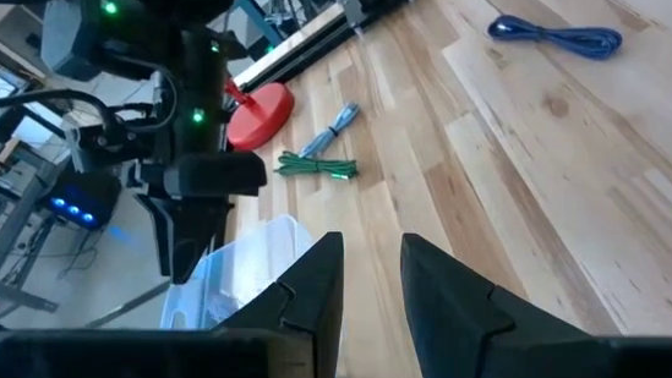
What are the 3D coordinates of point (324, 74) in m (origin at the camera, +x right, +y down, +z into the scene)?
(-0.021, -0.215, 0.743)

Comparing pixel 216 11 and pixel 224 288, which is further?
pixel 224 288

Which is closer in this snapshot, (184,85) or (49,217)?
(184,85)

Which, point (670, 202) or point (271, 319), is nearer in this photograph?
point (271, 319)

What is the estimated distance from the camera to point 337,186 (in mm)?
539

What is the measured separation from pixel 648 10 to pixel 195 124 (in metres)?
0.467

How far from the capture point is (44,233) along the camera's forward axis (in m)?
3.331

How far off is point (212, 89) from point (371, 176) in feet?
0.801

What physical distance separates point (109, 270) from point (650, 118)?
329.8 cm

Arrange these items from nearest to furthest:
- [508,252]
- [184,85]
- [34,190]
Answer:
[184,85]
[508,252]
[34,190]

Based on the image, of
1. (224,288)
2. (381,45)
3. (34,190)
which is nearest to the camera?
(224,288)

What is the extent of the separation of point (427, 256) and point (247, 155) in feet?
0.712

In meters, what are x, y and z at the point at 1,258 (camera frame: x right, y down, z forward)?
(-2.544, 0.532, 3.010)

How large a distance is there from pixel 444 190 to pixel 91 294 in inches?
126.46

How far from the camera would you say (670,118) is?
33.5cm

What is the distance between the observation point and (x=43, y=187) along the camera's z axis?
332.3 centimetres

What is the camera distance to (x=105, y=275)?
9.581 ft

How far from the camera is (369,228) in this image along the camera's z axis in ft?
1.524

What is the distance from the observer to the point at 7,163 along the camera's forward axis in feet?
10.945

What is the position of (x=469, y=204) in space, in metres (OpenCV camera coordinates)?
(0.136, 0.016, 0.402)

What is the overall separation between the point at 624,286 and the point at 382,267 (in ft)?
0.695

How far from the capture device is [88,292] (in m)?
2.909

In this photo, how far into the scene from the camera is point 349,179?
1.748 feet
